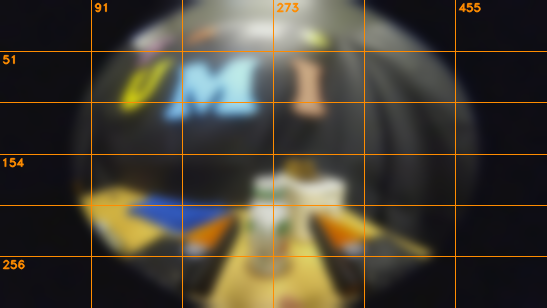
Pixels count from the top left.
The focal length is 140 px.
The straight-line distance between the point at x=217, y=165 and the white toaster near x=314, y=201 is 320 mm.
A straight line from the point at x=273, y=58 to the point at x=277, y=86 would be 175 mm long.
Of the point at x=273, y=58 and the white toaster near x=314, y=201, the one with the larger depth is the point at x=273, y=58.
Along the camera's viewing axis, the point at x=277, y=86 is 440 mm out.
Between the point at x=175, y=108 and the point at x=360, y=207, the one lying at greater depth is the point at x=360, y=207.
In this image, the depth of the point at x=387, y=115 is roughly 400 mm.
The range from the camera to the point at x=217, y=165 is 414 mm.
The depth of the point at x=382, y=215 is 395 mm.
